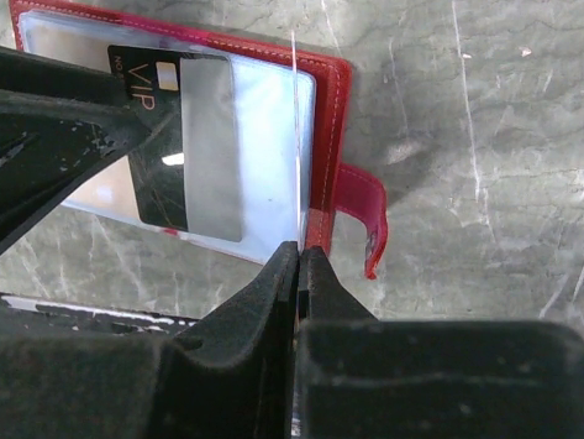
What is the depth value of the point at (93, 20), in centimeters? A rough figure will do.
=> About 20 centimeters
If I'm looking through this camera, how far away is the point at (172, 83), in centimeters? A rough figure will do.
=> About 19 centimeters
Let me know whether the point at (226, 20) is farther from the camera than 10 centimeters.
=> Yes
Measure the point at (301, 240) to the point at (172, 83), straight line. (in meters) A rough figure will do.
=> About 0.08 meters
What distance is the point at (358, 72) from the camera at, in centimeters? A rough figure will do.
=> About 17 centimeters
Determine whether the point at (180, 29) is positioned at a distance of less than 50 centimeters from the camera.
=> Yes
